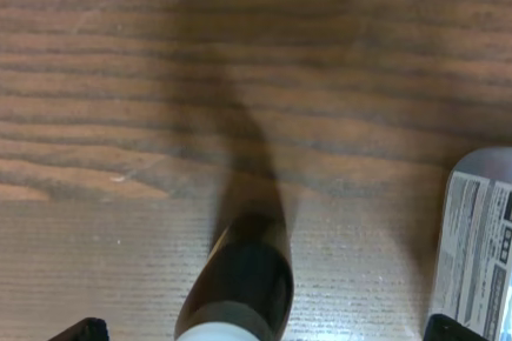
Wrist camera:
The container @ [490, 189] is fixed in place; which horizontal direction should the bottle @ [248, 276] be shifted to reach it?
Right.
If the robot picked up the container @ [490, 189], which way would it have to carry it in the image to reach the bottle @ [248, 276], down or up?
Down.
